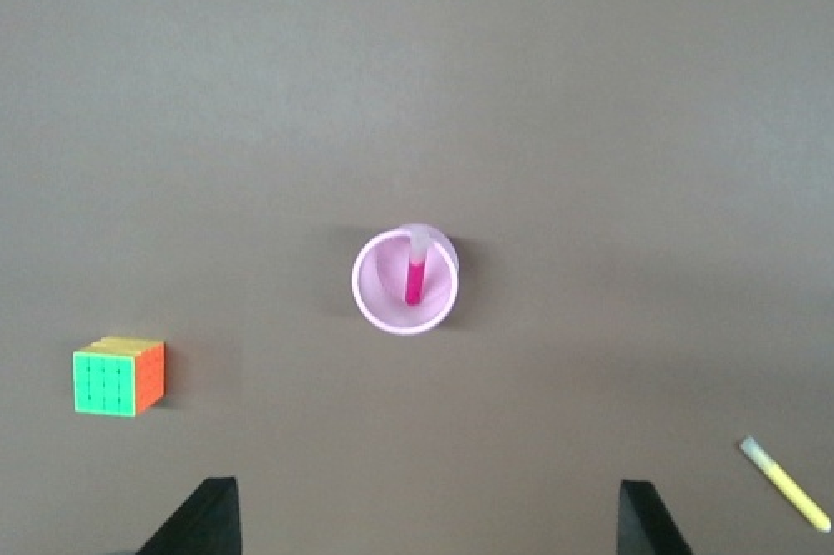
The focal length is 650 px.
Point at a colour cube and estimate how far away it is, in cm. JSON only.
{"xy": [120, 371], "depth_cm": 60.9}
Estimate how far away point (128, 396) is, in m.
0.613
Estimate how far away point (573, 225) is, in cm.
63.5
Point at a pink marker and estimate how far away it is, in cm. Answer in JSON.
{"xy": [419, 236], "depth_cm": 55.7}
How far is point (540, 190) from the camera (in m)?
0.631
